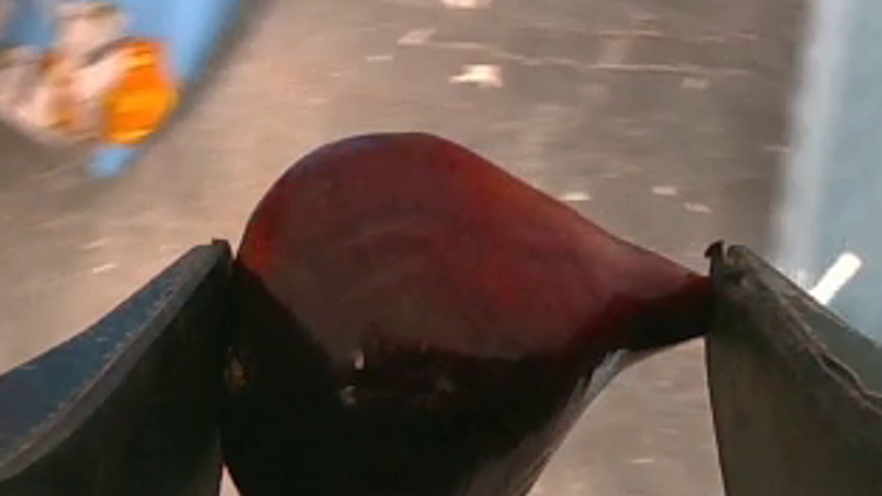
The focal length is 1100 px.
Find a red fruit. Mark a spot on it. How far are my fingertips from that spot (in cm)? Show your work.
Where the fingertips would meet: pixel (473, 260), depth ~ 14.9 cm
Red fruit: pixel (435, 314), depth ~ 11.5 cm
Forward = object depth - fingertip depth = 11.5 - 14.9 = -3.4 cm
Right of the fingertips ~ -0.4 cm
Down from the fingertips ~ 0.2 cm
Total distance = sqrt(forward**2 + right**2 + down**2) = sqrt((-3.4)**2 + (-0.4)**2 + 0.2**2) = 3.4 cm
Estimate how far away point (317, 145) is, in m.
0.340
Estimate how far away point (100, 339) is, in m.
0.108
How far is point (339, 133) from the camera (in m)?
0.338
